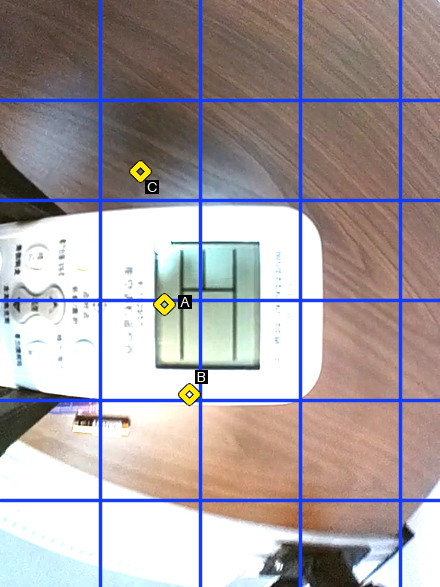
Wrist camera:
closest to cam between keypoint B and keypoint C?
That would be keypoint B.
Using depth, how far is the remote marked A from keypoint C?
About 0.151 m apart.
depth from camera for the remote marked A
0.071 m from the camera.
